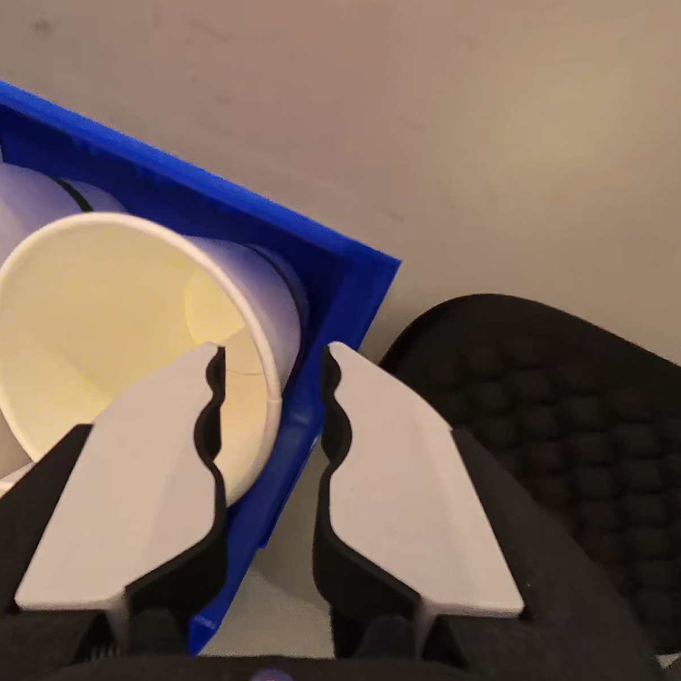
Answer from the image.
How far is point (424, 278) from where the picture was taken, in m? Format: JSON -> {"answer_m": 0.209}
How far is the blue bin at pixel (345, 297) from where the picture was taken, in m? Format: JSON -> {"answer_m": 0.165}
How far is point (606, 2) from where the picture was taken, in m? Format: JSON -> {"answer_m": 0.180}
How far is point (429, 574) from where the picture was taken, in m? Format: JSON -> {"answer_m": 0.067}
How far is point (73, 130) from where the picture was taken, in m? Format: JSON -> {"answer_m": 0.111}
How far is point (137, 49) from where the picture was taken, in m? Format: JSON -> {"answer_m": 0.201}
